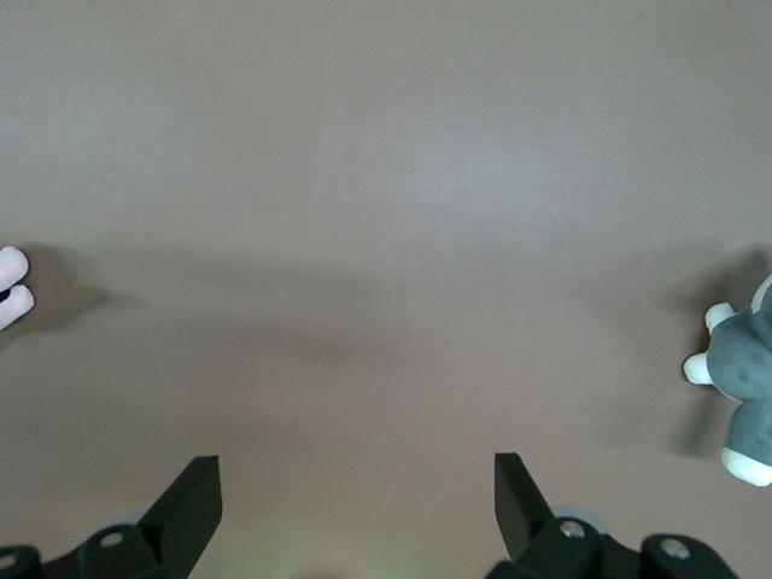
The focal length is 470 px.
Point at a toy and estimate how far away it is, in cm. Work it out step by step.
Pixel: (17, 300)
Edge pixels: (16, 249), (16, 319)
Span in pixels = 319 - 249 = 70 px
Actual span ≈ 9.2 cm
Depth = focal length · actual span / span in pixels = 470 · 9.2 / 70 = 61.8 cm
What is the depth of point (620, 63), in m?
0.56
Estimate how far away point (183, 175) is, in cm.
59.7
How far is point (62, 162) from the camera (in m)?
0.60
